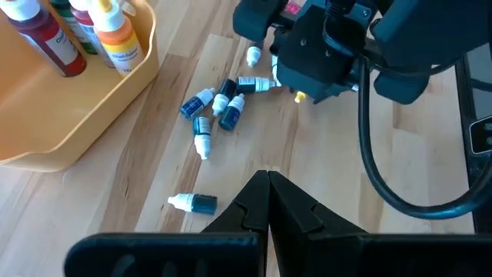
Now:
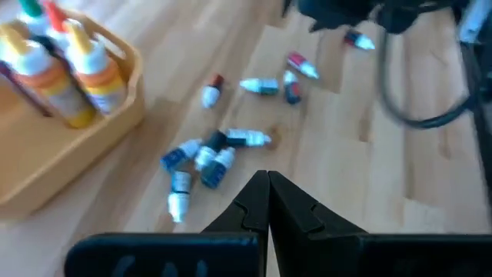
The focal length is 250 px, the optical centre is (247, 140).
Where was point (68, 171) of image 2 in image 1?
[102, 122]
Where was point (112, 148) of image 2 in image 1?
[134, 102]
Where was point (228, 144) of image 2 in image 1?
[239, 90]
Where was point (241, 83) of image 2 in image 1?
hidden
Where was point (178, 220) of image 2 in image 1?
[204, 157]
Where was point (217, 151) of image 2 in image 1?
[230, 97]
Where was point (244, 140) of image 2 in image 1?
[254, 86]
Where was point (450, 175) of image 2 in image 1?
[435, 106]
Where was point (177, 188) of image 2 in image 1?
[199, 131]
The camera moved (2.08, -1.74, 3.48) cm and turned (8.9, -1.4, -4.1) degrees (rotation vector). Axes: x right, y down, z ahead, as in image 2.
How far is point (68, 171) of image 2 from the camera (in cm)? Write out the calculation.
In image 1: (102, 122)
Lens distortion: small
Corrected for the turn = (102, 122) rotated by (-8.9, 1.4, 4.1) degrees = (111, 151)
Disparity in x = 111 - 68 = 43 px
Pixels from centre = 111 - 247 = -136 px
Depth = (focal length * move right - pixels from centre * move ahead) / disparity = (250 * 2.08 - (-136) * 3.48) / 43 = (520 - (-473.28)) / 43 = 993.28 / 43 = 23.1 cm
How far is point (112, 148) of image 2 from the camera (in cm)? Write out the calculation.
In image 1: (134, 102)
Lens distortion: small
Corrected for the turn = (134, 102) rotated by (-8.9, 1.4, 4.1) degrees = (144, 134)
Disparity in x = 144 - 112 = 32 px
Pixels from centre = 144 - 247 = -103 px
Depth = (focal length * move right - pixels from centre * move ahead) / disparity = (250 * 2.08 - (-103) * 3.48) / 32 = (520 - (-358.44)) / 32 = 878.44 / 32 = 27.5 cm
